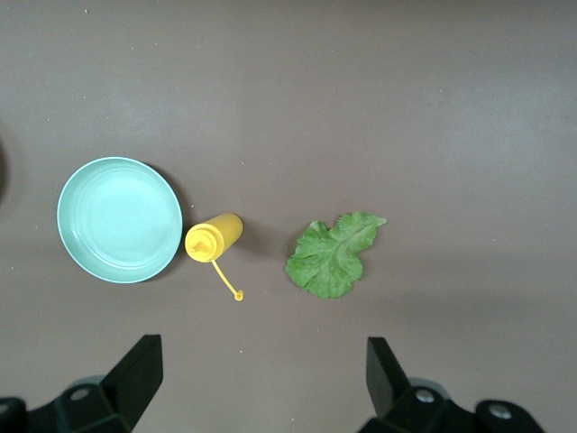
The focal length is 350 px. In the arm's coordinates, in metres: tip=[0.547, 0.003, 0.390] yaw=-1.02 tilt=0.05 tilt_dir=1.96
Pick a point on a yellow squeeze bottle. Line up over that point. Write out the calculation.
Yellow squeeze bottle: at (209, 238)
Going straight down, the gripper lands at: (293, 228)
Gap right in the picture ≈ -0.093 m
Gap up in the picture ≈ 0.010 m (measured in the arm's xy plane; from this camera angle, the point appears below the landing spot)
Picture right, in the arm's axes = (cos(yaw), sin(yaw)) = (cos(-1.02), sin(-1.02)) = (0.523, -0.852)
Picture up, in the arm's axes = (-sin(yaw), cos(yaw)) = (0.852, 0.523)
Move = gap right × picture right + gap up × picture up = -0.093 × (0.523, -0.852) + 0.010 × (0.852, 0.523) = (-0.040, 0.084) m
Target = tip + move = (0.547, 0.003) + (-0.040, 0.084) = (0.507, 0.087) m
Length of the move = √((-0.040)² + 0.084²) = 0.093 m
Lined up to begin with (within 0.02 m)? 0.093 ≥ 0.02, so no
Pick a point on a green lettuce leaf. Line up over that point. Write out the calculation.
Green lettuce leaf: at (325, 266)
Going straight down, the gripper lands at: (293, 228)
Gap right in the picture ≈ 0.050 m
Gap up in the picture ≈ -0.059 m
Picture right, in the arm's axes = (cos(yaw), sin(yaw)) = (cos(-1.02), sin(-1.02)) = (0.523, -0.852)
Picture up, in the arm's axes = (-sin(yaw), cos(yaw)) = (0.852, 0.523)
Move = gap right × picture right + gap up × picture up = 0.050 × (0.523, -0.852) + (-0.059) × (0.852, 0.523) = (-0.024, -0.073) m
Target = tip + move = (0.547, 0.003) + (-0.024, -0.073) = (0.523, -0.070) m
Length of the move = √((-0.024)² + (-0.073)²) = 0.077 m
Lined up to begin with (within 0.02 m)? 0.077 ≥ 0.02, so no
